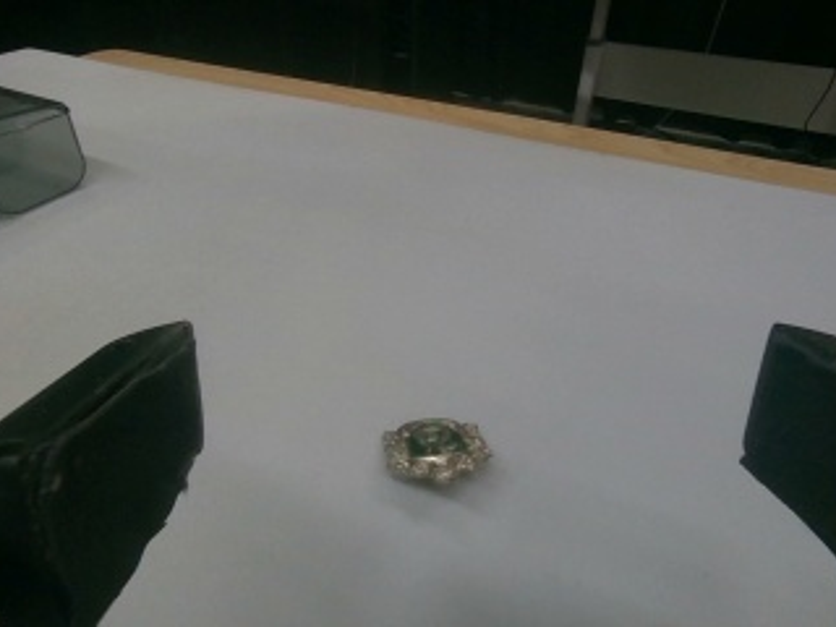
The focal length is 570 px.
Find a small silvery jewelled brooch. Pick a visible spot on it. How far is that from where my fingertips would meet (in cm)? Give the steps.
Where the fingertips would meet: at (459, 346), depth ≈ 11.2 cm
Small silvery jewelled brooch: at (437, 453), depth ≈ 18.0 cm
Ahead = object depth - fingertip depth = 18.0 - 11.2 = 6.8 cm
Right of the fingertips ≈ -0.1 cm
Down from the fingertips ≈ 3.8 cm
Total distance = sqrt(ahead^2 + right^2 + down^2) = sqrt(6.8^2 + (-0.1)^2 + 3.8^2) = 7.8 cm
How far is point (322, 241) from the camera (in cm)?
30.2
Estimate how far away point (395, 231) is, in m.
0.310
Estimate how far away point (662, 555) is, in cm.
16.9
